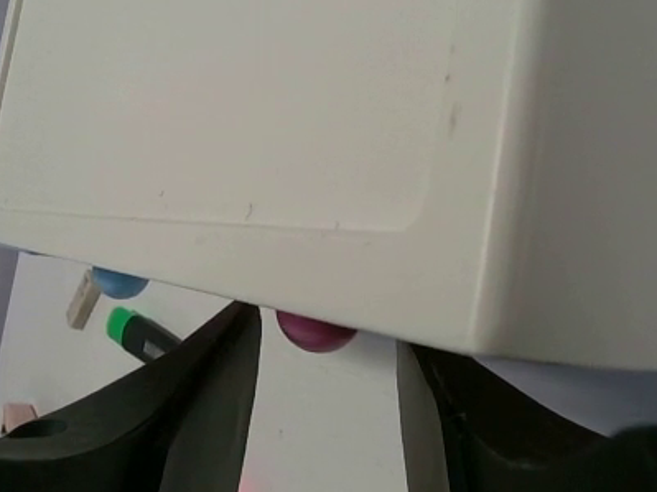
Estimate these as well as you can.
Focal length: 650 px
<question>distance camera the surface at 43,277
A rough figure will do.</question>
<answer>Around 70 centimetres.</answer>
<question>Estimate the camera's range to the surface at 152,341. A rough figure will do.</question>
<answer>Its depth is about 44 centimetres.</answer>
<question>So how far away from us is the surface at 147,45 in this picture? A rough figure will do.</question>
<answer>It's about 14 centimetres away.</answer>
